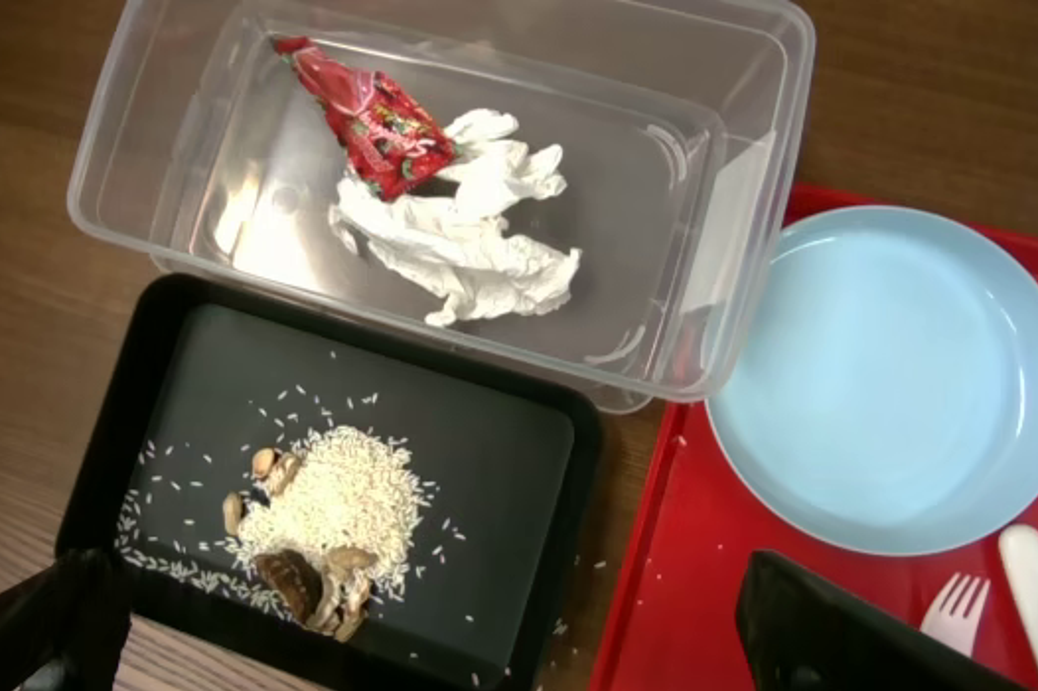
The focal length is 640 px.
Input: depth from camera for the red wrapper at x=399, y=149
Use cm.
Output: roughly 36.2cm
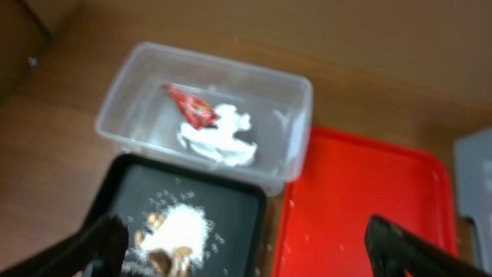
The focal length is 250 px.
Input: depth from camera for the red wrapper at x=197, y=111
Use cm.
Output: roughly 47.2cm
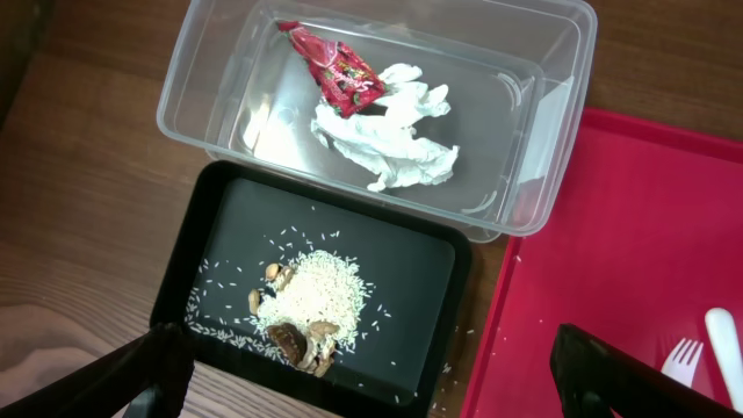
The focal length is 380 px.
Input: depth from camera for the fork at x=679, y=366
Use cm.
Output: roughly 33.3cm
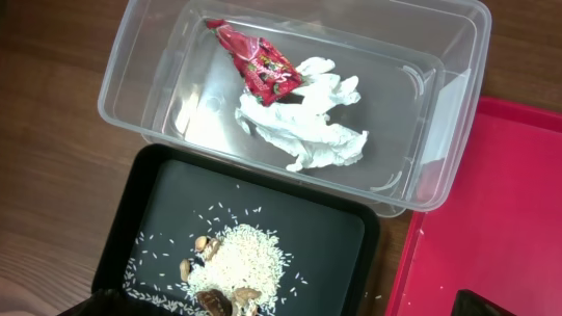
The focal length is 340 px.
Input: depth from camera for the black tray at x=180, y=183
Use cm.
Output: roughly 39.3cm
